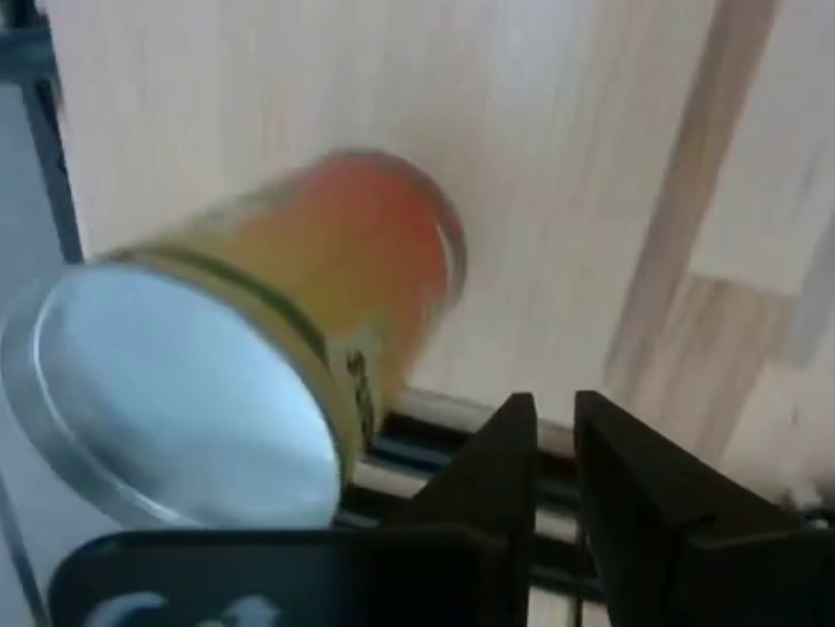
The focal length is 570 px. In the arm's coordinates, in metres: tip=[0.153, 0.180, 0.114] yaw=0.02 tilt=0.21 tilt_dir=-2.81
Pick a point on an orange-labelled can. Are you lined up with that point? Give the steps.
Orange-labelled can: at (253, 364)
Where the gripper would land: (583, 278)
Gap right in the picture ≈ -0.051 m
Gap up in the picture ≈ 0.015 m (as if seen from straight overhead; perspective puts the point's pixel below the landing spot)
Picture right, in the arm's axes = (cos(yaw), sin(yaw)) = (cos(0.02), sin(0.02)) = (1.000, 0.020)
Picture up, in the arm's axes = (-sin(yaw), cos(yaw)) = (-0.020, 1.000)
Move = gap right × picture right + gap up × picture up = -0.051 × (1.000, 0.020) + 0.015 × (-0.020, 1.000) = (-0.051, 0.014) m
Target = tip + move = (0.153, 0.180) + (-0.051, 0.014) = (0.102, 0.194) m
Length of the move = √((-0.051)² + 0.014²) = 0.053 m
Lined up (within 0.02 m)? 0.053 ≥ 0.02, so no
